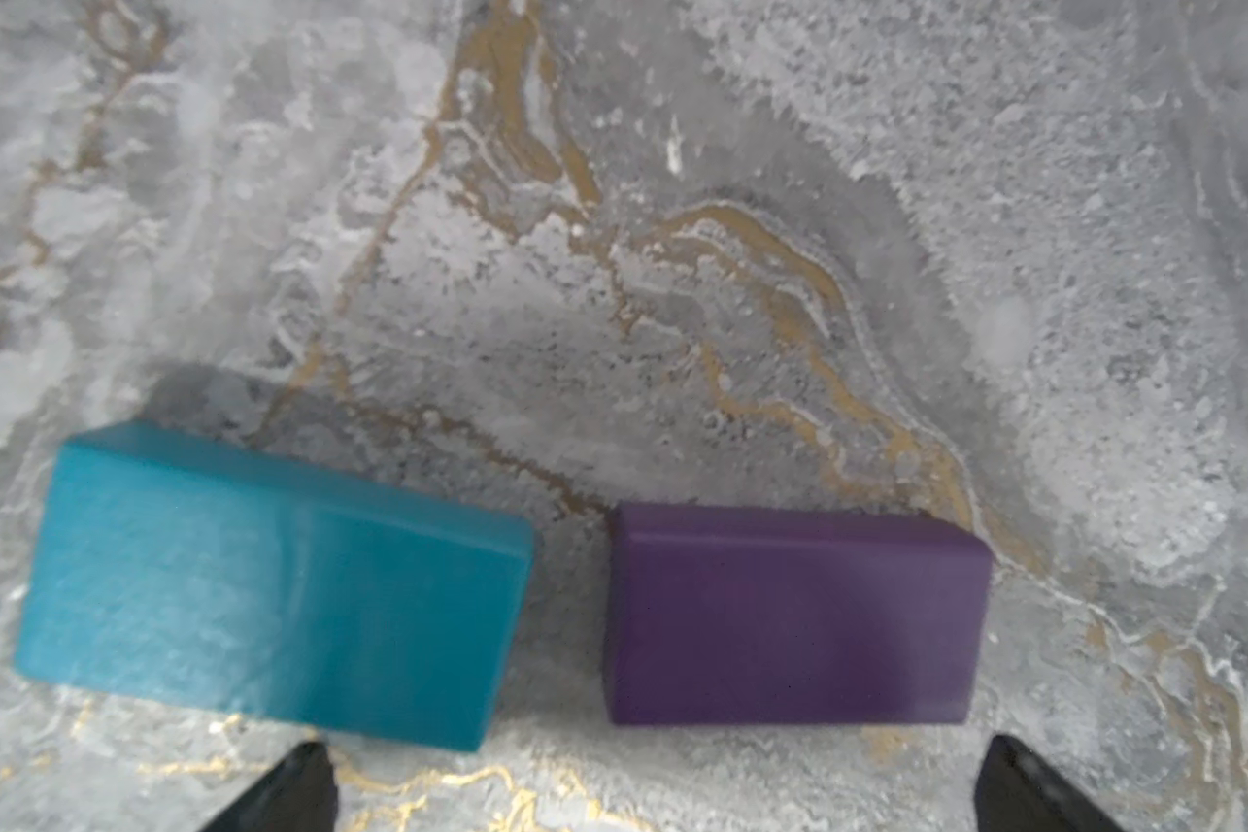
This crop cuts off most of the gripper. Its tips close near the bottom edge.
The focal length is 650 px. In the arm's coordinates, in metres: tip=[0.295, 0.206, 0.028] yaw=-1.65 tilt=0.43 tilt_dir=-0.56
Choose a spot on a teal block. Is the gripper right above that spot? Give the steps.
Teal block: at (267, 582)
Spot straight below the gripper: (662, 753)
Gap right in the picture ≈ -0.054 m
Gap up in the picture ≈ 0.030 m
Picture right, in the arm's axes = (cos(yaw), sin(yaw)) = (cos(-1.65), sin(-1.65)) = (-0.079, -0.997)
Picture up, in the arm's axes = (-sin(yaw), cos(yaw)) = (0.997, -0.079)
Move = gap right · picture right + gap up · picture up = -0.054 · (-0.079, -0.997) + 0.030 · (0.997, -0.079) = (0.034, 0.051) m
Goal = tip + move = (0.295, 0.206) + (0.034, 0.051) = (0.329, 0.257) m
Distance to move = √(0.034² + 0.051²) = 0.061 m
Lined up (within 0.02 m)? 0.061 ≥ 0.02, so no
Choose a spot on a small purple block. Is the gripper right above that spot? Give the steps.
Small purple block: at (792, 615)
Spot straight below the gripper: (662, 753)
Gap right in the picture ≈ 0.020 m
Gap up in the picture ≈ 0.021 m
Picture right, in the arm's axes = (cos(yaw), sin(yaw)) = (cos(-1.65), sin(-1.65)) = (-0.079, -0.997)
Picture up, in the arm's axes = (-sin(yaw), cos(yaw)) = (0.997, -0.079)
Move = gap right · picture right + gap up · picture up = 0.020 · (-0.079, -0.997) + 0.021 · (0.997, -0.079) = (0.019, -0.022) m
Goal = tip + move = (0.295, 0.206) + (0.019, -0.022) = (0.314, 0.184) m
Distance to move = √(0.019² + (-0.022)²) = 0.029 m
Lined up (within 0.02 m)? 0.029 ≥ 0.02, so no
